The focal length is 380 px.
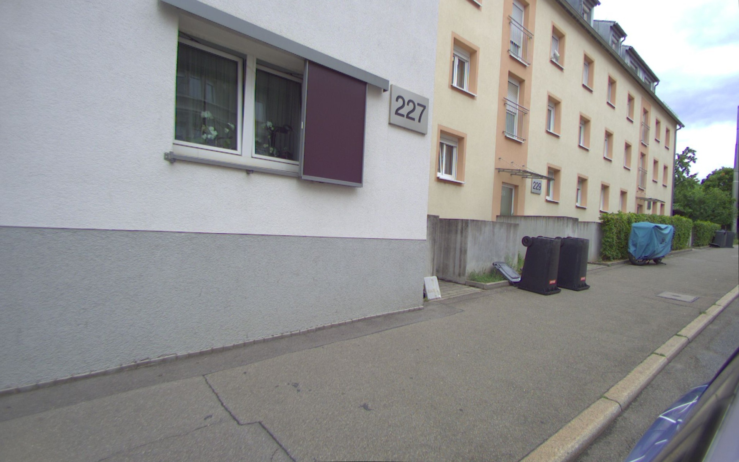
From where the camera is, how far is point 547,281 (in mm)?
7090

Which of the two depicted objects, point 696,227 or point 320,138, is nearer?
point 320,138

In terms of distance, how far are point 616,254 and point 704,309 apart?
635 centimetres

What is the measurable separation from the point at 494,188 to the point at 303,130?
31.4 feet

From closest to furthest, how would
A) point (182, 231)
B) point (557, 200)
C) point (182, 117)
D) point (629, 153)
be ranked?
point (182, 231), point (182, 117), point (557, 200), point (629, 153)

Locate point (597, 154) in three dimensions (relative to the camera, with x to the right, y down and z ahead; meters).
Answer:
(10.93, -3.28, 17.93)

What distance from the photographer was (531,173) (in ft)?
41.2

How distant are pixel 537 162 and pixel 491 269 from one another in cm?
783

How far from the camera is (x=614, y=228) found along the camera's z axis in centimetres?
1189

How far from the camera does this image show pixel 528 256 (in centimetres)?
738

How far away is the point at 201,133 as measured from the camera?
4288mm

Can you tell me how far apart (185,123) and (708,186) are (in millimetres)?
41508

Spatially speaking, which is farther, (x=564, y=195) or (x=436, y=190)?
(x=564, y=195)

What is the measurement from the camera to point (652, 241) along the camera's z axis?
1200 centimetres

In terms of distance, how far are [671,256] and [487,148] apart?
9.45 metres

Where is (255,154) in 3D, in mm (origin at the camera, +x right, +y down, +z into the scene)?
(-1183, -754, 4161)

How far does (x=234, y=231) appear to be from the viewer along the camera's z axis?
12.4 ft

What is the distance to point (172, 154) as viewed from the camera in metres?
3.38

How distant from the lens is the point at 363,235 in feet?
15.9

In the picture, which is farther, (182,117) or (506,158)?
(506,158)

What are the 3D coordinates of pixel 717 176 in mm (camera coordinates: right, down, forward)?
(29182, -4017, 31578)

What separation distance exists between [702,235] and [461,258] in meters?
22.7

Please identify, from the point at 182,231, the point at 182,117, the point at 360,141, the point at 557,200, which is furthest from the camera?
the point at 557,200
